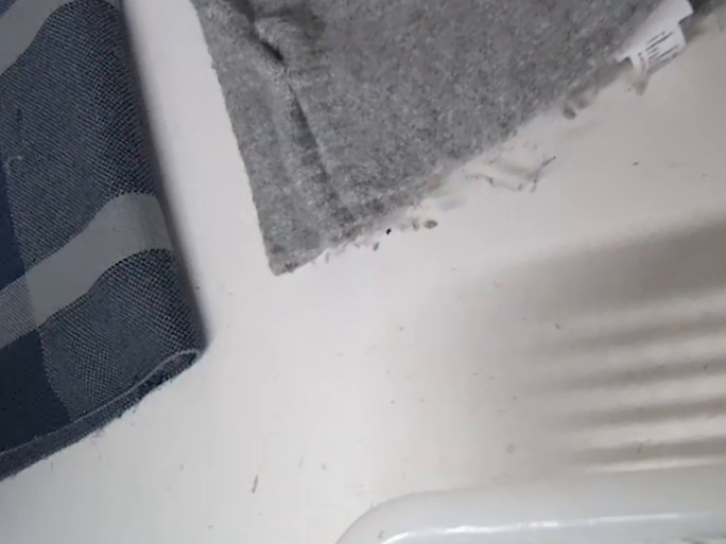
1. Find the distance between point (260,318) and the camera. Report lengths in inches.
14.2 inches
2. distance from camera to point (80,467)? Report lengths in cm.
42.6 centimetres
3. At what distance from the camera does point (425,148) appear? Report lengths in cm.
26.7 centimetres
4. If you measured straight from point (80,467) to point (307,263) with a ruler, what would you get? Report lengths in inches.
7.4 inches
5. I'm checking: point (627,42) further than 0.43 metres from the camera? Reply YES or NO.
NO
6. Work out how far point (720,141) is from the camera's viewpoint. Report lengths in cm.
24.4 centimetres
